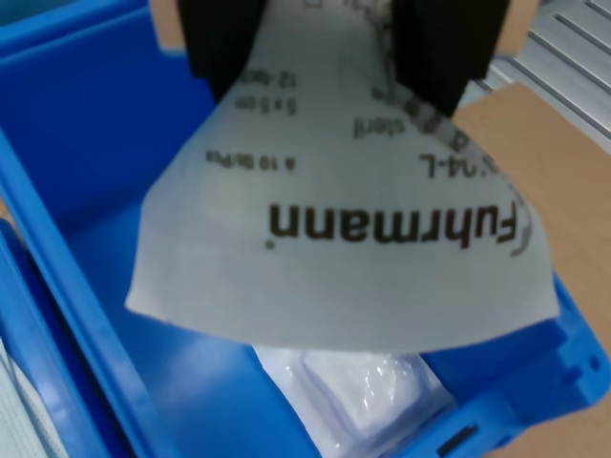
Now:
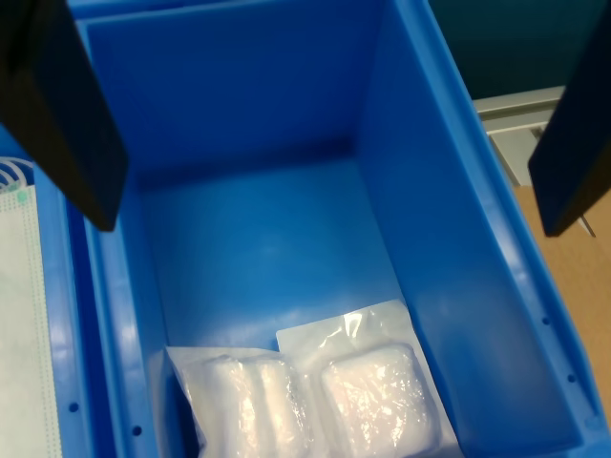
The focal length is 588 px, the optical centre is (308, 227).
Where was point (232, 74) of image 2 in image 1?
[132, 96]
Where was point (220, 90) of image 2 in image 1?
[122, 115]
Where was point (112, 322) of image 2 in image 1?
[104, 365]
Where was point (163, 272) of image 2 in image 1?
[113, 313]
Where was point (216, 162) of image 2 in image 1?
[132, 190]
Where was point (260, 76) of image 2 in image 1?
[159, 92]
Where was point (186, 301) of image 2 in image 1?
[146, 334]
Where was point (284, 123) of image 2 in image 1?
[193, 134]
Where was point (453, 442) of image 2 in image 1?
[440, 384]
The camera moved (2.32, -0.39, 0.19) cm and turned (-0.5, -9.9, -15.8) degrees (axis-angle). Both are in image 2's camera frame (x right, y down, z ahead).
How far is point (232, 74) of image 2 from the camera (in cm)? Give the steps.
Same point in image 1: (132, 96)
Lens distortion: small
Without the rotation = (132, 96) rotated by (0.5, 9.9, 15.8) degrees = (278, 67)
Parallax in x = 278 − 232 = 46 px
Pixels from centre = 278 − 308 = -30 px
Depth = (focal length × move right − pixels from centre × move ahead) ÷ parallax = (588 × 2.32 − (-30) × 0.19) ÷ 46 = (1364.16 − (-5.7)) ÷ 46 = 1369.86 ÷ 46 = 29.8 cm
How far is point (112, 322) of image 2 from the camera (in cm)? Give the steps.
Same point in image 1: (104, 365)
Lens distortion: small
Without the rotation = (104, 365) rotated by (0.5, 9.9, 15.8) degrees = (184, 309)
Parallax in x = 184 − 112 = 72 px
Pixels from centre = 184 − 308 = -124 px
Depth = (focal length × move right − pixels from centre × move ahead) ÷ parallax = (588 × 2.32 − (-124) × 0.19) ÷ 72 = (1364.16 − (-23.56)) ÷ 72 = 1387.72 ÷ 72 = 19.3 cm
